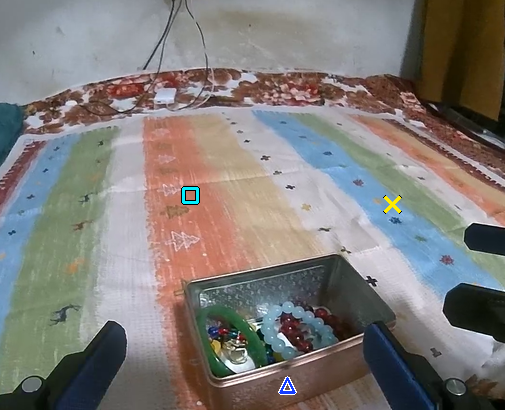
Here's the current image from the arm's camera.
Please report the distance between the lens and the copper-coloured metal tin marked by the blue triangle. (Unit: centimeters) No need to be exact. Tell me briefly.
Roughly 17 cm.
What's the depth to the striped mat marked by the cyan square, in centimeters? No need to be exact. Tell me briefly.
It's 45 cm away.
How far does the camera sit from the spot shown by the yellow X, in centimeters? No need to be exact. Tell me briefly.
I'd estimate 48 cm.
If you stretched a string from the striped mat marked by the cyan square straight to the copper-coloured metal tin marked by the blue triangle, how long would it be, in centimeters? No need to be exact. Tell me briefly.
Estimated: 34 cm.
